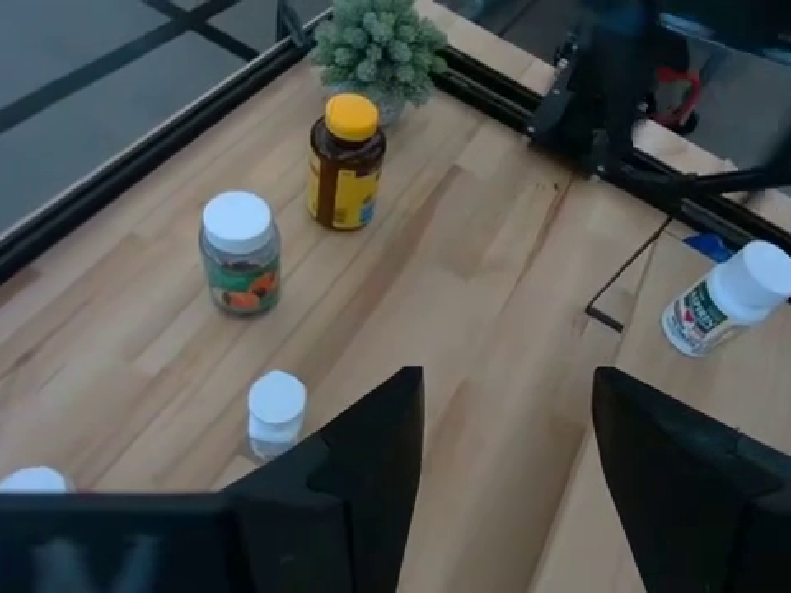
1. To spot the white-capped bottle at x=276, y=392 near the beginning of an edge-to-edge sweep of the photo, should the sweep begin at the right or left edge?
left
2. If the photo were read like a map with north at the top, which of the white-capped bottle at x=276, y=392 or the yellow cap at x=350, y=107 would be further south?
the white-capped bottle
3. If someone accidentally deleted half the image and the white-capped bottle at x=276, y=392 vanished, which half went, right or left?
left
